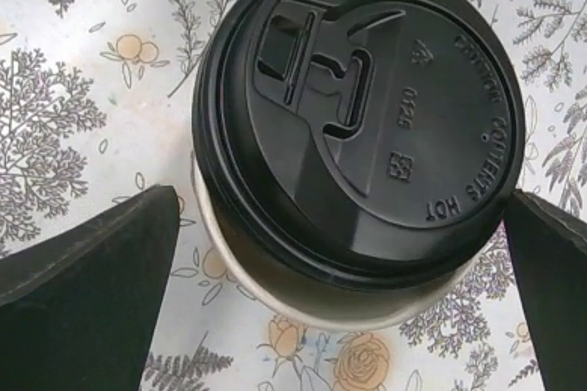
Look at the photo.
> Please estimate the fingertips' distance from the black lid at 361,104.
2.9cm
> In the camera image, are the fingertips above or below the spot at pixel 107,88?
below
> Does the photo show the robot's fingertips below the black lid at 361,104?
yes
